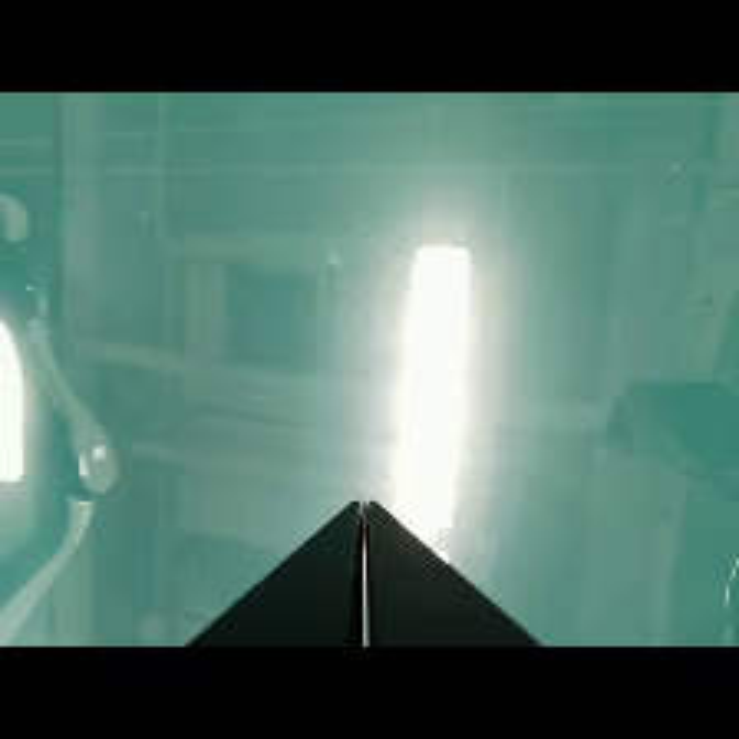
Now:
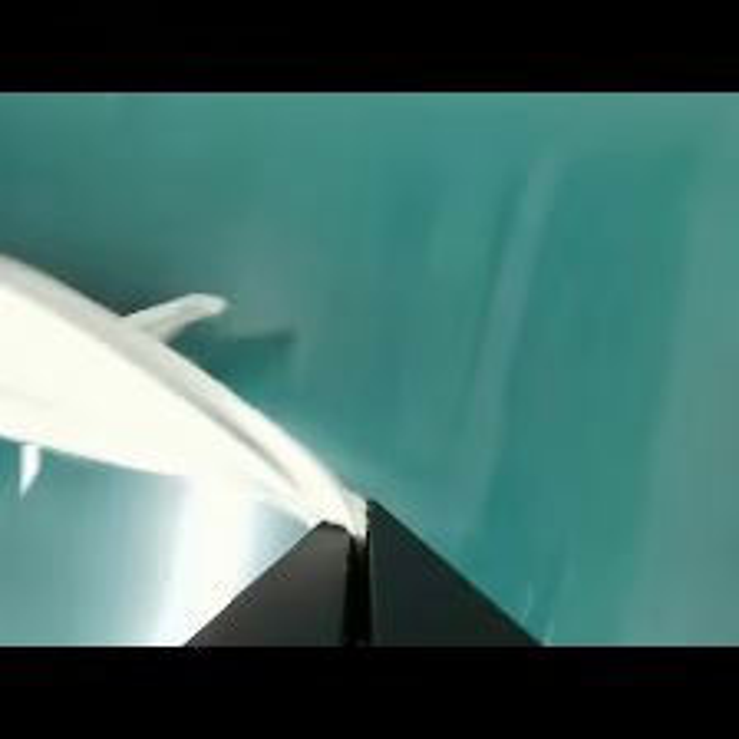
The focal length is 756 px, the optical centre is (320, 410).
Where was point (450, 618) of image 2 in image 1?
on the gripper
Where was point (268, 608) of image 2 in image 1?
on the gripper
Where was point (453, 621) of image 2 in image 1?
on the gripper
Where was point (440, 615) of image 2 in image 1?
on the gripper
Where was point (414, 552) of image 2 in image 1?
on the gripper
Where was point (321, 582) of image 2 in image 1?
on the gripper
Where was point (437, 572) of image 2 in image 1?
on the gripper
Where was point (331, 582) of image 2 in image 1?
on the gripper
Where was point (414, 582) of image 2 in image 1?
on the gripper
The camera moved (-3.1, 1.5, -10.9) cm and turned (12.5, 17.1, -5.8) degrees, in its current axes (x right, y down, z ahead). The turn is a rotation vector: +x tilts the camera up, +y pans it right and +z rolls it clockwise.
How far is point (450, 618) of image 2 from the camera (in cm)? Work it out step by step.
Same point in image 1: it moves with the camera, so can't triangulate
Depth by eye: about 11.1 cm
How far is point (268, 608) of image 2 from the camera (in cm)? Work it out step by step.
Same point in image 1: it moves with the camera, so can't triangulate
Depth by eye: about 11.5 cm
